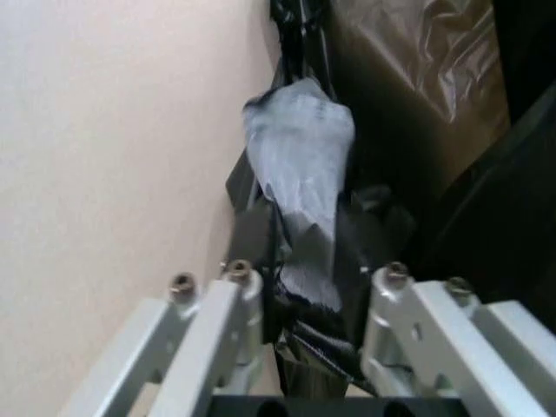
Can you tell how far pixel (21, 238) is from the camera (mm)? around 216 mm
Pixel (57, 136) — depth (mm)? around 222 mm
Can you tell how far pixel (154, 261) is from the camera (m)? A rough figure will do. around 0.26 m
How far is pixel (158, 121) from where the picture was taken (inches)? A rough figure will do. around 10 in
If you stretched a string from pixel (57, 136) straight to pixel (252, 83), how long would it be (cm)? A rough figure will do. around 18 cm
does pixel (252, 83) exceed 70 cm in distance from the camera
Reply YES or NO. NO
